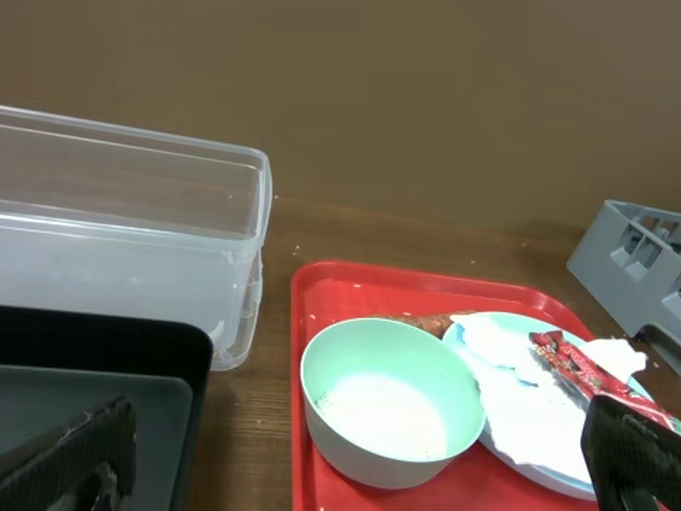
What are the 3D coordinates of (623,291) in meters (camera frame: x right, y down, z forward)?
(0.324, 0.041, 0.507)

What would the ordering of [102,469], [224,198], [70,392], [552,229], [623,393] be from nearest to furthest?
[102,469]
[70,392]
[623,393]
[224,198]
[552,229]

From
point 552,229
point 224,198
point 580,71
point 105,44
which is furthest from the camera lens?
point 552,229

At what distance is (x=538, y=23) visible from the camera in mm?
531

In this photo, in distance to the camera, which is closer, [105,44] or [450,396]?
[450,396]

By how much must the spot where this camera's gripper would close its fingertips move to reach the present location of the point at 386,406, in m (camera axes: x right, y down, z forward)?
(0.028, 0.071, 0.224)

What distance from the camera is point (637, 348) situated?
0.47m

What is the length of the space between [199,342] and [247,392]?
52 millimetres

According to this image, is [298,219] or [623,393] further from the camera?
[298,219]

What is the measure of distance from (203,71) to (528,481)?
512mm

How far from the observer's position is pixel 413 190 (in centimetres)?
62.7

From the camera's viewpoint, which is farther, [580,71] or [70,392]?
[580,71]

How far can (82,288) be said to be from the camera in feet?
0.95

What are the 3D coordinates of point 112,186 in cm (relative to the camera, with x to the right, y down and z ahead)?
(-21.2, -6.4, 44.1)

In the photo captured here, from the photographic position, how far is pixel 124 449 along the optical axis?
0.303ft

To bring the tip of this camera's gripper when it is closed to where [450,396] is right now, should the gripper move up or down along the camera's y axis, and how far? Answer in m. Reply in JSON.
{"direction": "down", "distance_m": 0.062}

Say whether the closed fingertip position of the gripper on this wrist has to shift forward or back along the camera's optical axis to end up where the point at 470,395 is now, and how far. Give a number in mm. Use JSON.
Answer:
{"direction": "forward", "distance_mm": 199}

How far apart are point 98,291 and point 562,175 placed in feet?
1.95

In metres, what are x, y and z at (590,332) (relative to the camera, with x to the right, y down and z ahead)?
(0.269, 0.083, 0.479)

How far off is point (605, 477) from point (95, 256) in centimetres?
27.7

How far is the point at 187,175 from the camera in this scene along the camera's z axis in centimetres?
44.0

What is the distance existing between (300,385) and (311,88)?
0.36 metres

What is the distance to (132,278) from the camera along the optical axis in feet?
0.95

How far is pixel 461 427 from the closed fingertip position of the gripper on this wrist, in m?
0.22

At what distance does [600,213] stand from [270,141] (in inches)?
16.84

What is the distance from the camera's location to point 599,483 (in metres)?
0.09

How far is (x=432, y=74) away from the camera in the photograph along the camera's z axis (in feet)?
1.81
